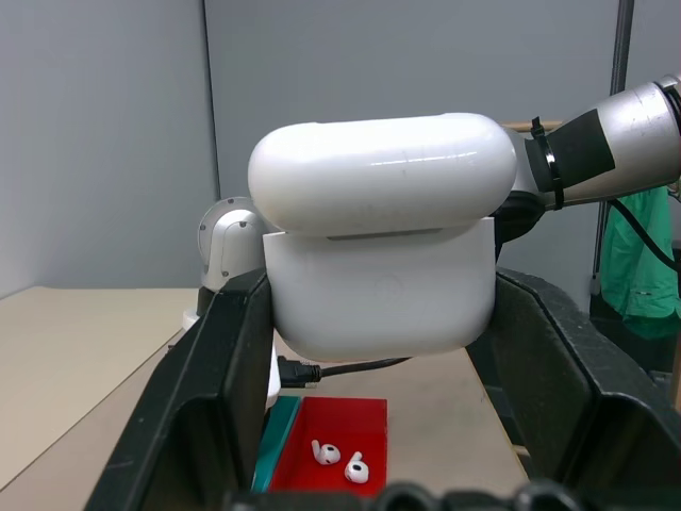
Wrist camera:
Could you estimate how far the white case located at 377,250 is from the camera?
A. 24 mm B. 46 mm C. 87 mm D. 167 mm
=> C
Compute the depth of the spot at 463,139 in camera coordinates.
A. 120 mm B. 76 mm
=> B
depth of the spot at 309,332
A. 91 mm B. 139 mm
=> A
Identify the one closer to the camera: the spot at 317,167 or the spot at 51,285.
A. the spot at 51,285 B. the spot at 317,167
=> B
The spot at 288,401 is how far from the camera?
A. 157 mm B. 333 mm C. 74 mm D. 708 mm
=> B
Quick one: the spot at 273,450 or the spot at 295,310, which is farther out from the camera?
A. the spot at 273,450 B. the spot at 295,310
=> A
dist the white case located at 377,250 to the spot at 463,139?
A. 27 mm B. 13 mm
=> A
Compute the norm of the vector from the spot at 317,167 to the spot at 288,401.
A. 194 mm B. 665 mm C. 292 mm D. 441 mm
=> C
